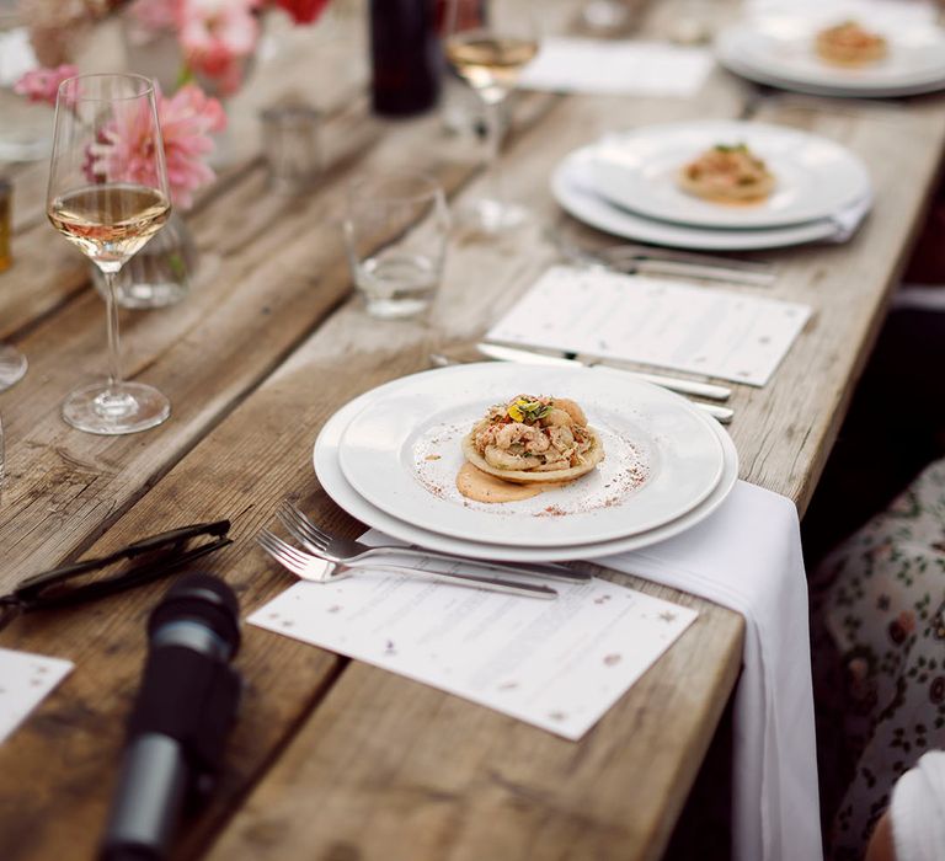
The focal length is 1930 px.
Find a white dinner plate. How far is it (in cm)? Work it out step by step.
Location: (490, 550)
Edges: (324, 487), (700, 520)
Apparent size = sqrt((700 - 324)^2 + (520 - 487)^2) = 377 px
Actual size: about 22.4 cm
Distance from the camera = focal length * actual size / apparent size = 1930 * 22.4 / 377 = 114.7 cm
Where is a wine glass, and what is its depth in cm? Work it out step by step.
Location: (108, 218)
Edges: (103, 75), (116, 432)
Apparent size = sqrt((116 - 103)^2 + (432 - 75)^2) = 357 px
Actual size: about 22.8 cm
Distance from the camera = focal length * actual size / apparent size = 1930 * 22.8 / 357 = 123.3 cm
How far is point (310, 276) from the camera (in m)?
1.57
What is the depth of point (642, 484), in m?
1.17
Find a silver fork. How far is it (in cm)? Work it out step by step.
Location: (409, 554)
Edges: (276, 514), (588, 578)
Apparent size = sqrt((588 - 276)^2 + (578 - 514)^2) = 318 px
Actual size: about 18.9 cm
Distance from the camera = focal length * actual size / apparent size = 1930 * 18.9 / 318 = 114.7 cm
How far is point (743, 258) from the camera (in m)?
1.59
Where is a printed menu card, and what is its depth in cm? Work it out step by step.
Location: (489, 640)
Edges: (256, 614), (655, 658)
Apparent size = sqrt((655 - 256)^2 + (658 - 614)^2) = 401 px
Actual size: about 22.4 cm
Distance from the camera = focal length * actual size / apparent size = 1930 * 22.4 / 401 = 107.8 cm
